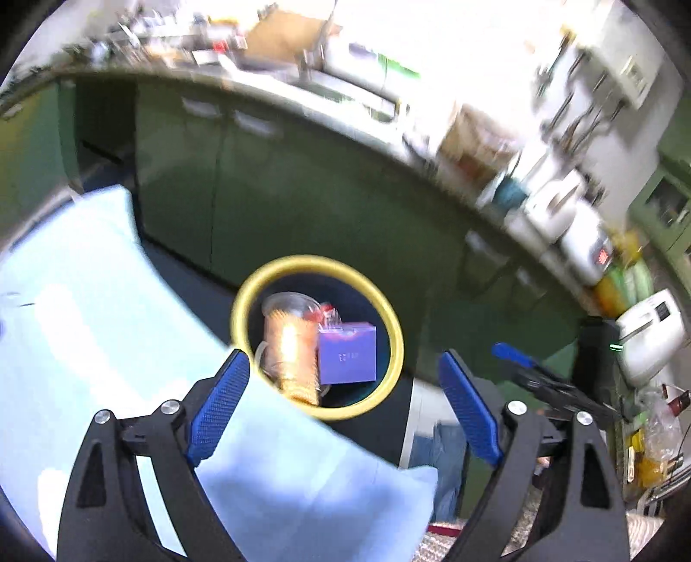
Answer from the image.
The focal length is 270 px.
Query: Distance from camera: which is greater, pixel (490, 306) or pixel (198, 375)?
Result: pixel (490, 306)
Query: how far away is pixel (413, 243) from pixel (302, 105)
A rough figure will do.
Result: 43 centimeters
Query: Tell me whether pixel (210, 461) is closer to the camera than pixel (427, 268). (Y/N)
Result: Y
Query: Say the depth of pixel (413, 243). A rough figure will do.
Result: 66 centimeters
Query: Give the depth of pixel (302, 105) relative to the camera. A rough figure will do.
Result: 49 centimeters
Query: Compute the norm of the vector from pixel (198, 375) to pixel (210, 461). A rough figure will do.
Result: 8 centimeters
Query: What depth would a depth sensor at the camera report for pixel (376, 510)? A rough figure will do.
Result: 18 centimeters
